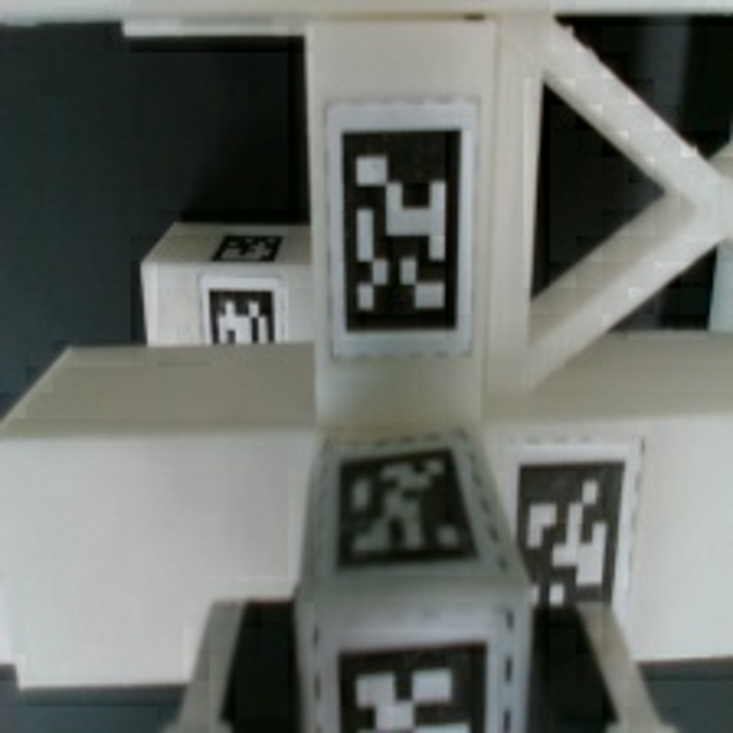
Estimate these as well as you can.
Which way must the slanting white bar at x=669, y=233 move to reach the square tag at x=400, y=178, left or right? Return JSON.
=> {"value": "left"}
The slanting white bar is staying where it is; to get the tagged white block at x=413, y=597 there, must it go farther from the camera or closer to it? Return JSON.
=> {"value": "farther"}
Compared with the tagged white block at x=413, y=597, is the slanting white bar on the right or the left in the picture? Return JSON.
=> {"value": "right"}
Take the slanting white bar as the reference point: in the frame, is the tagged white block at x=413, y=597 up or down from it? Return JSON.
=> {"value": "down"}
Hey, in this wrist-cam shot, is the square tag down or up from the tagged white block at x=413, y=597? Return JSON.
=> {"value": "up"}
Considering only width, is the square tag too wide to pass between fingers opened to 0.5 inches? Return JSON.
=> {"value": true}
